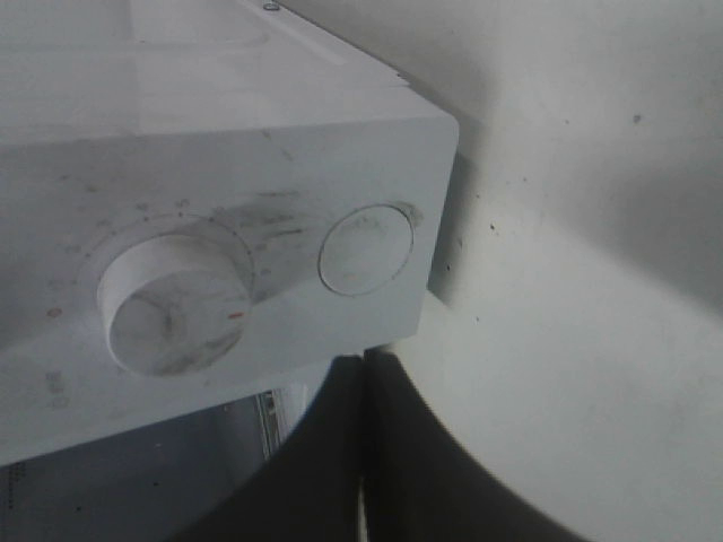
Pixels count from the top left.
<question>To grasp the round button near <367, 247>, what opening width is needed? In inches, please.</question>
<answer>about 1.4 inches</answer>
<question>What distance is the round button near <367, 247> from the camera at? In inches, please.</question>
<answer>about 7.3 inches</answer>
